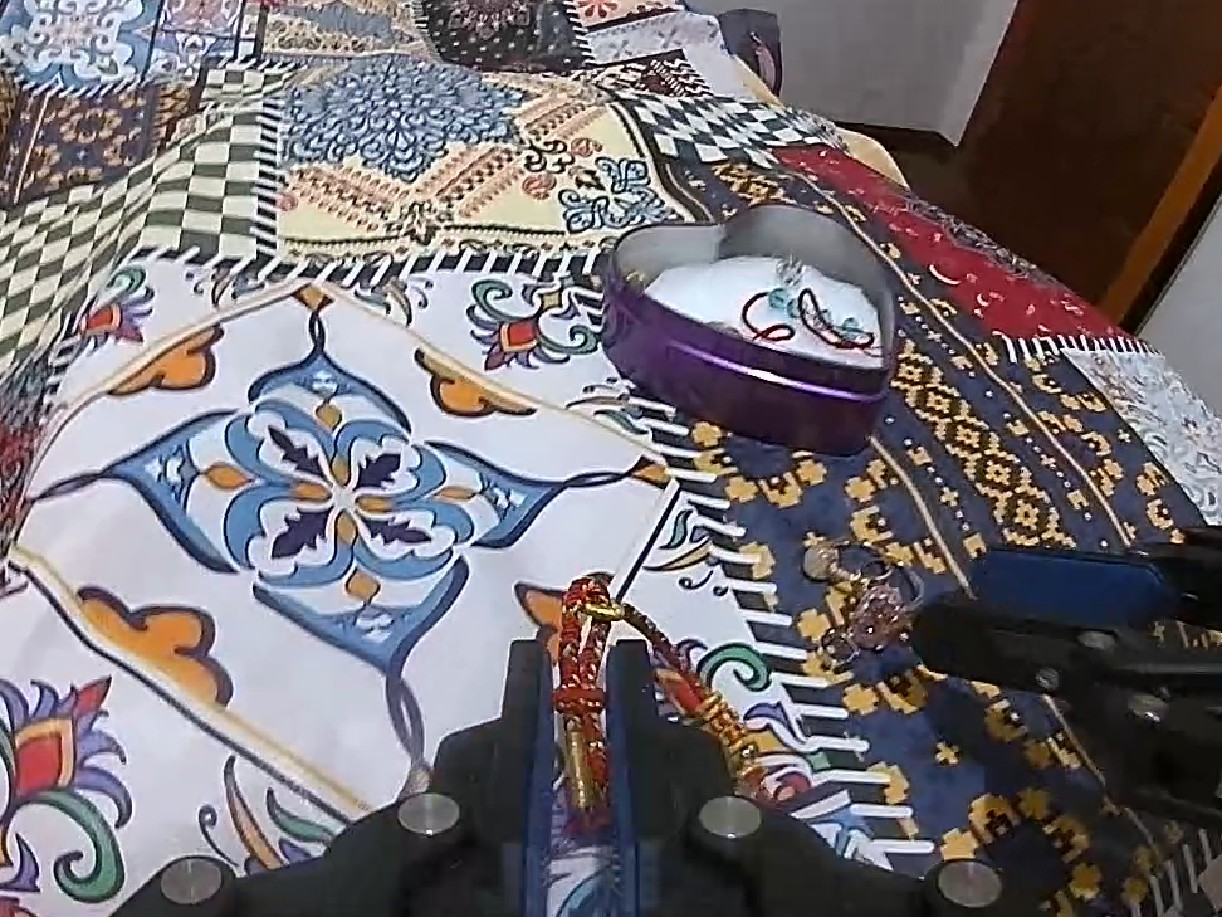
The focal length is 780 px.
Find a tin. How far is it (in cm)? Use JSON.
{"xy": [753, 385], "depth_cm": 22.7}
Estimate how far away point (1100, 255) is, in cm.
155.0
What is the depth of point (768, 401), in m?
0.229
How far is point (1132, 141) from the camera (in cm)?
138.7
